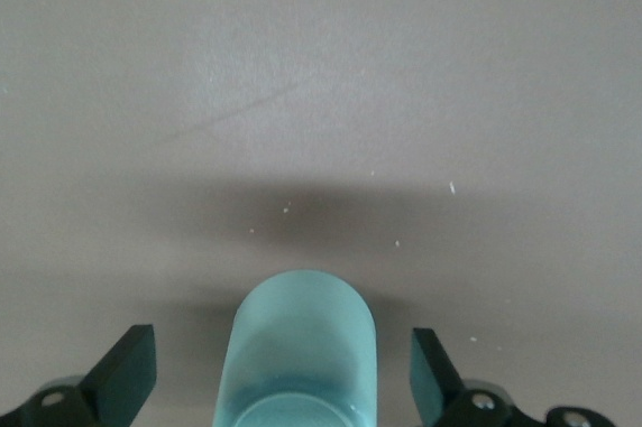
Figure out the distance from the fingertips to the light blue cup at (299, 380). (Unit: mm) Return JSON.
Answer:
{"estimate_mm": 25}
